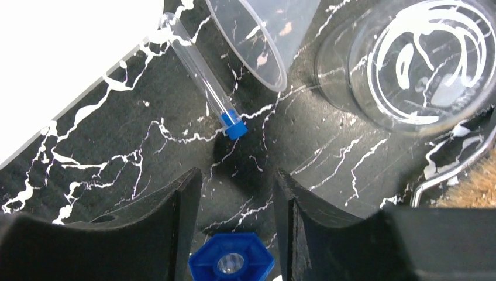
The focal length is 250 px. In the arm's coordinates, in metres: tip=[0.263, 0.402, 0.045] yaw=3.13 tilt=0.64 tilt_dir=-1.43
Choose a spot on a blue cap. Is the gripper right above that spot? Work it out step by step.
Blue cap: at (233, 259)
Where the gripper would land: (241, 159)
Error right in the picture ≈ -0.003 m
Error up in the picture ≈ -0.063 m
Picture right, in the arm's axes = (cos(yaw), sin(yaw)) = (cos(3.13), sin(3.13)) = (-1.000, 0.012)
Picture up, in the arm's axes = (-sin(yaw), cos(yaw)) = (-0.012, -1.000)
Move = error right * picture right + error up * picture up = -0.003 * (-1.000, 0.012) + (-0.063) * (-0.012, -1.000) = (0.004, 0.063) m
Target = tip + move = (0.263, 0.402) + (0.004, 0.063) = (0.267, 0.465) m
Distance to move = sqrt(0.004^2 + 0.063^2) = 0.063 m
Lined up (within 0.02 m)? 0.063 >= 0.02, so no
